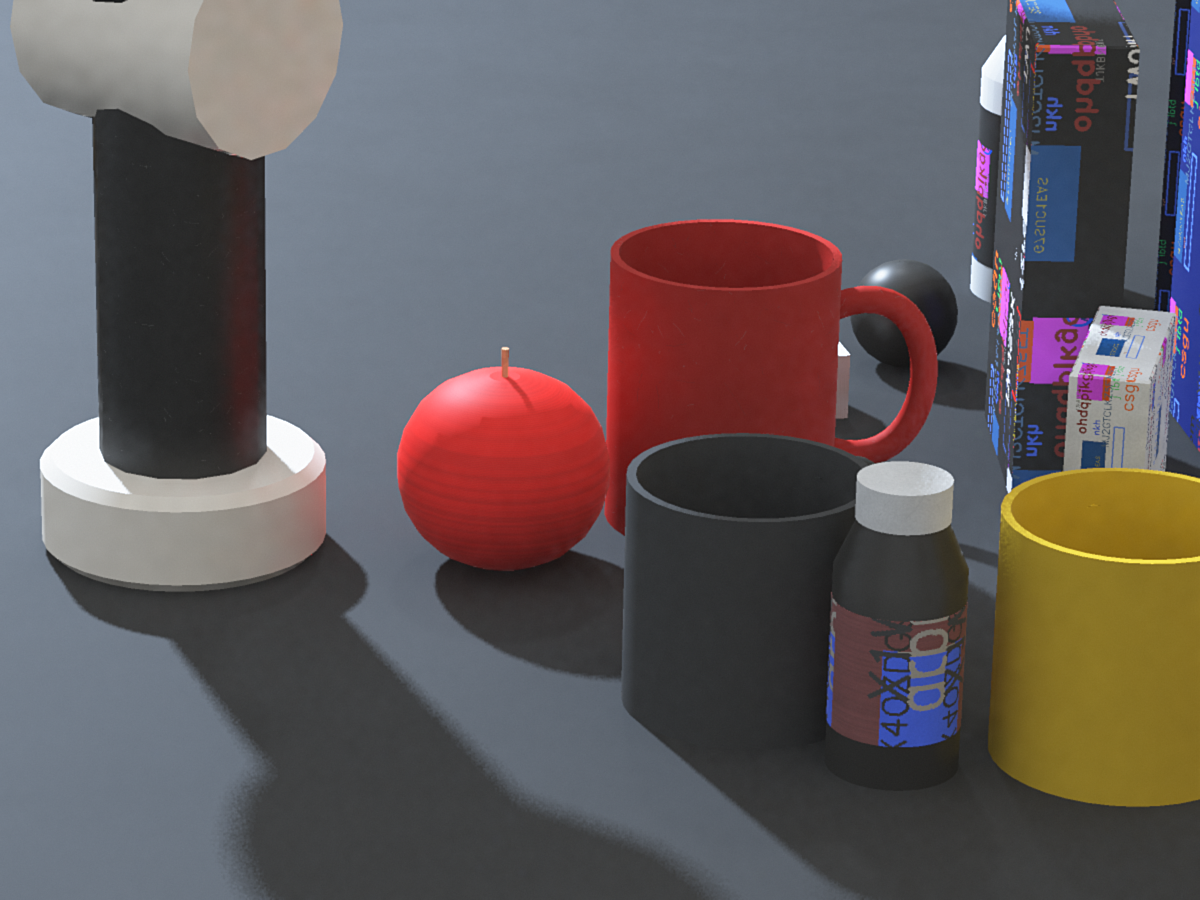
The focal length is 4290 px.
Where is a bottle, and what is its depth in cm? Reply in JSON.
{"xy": [897, 633], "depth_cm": 132.5}
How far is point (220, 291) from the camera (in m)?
1.469
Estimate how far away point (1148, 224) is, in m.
1.907
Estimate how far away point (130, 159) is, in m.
1.451
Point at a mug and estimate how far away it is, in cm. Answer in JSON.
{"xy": [740, 341], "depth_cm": 149.7}
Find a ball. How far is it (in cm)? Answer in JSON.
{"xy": [920, 292], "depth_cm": 169.6}
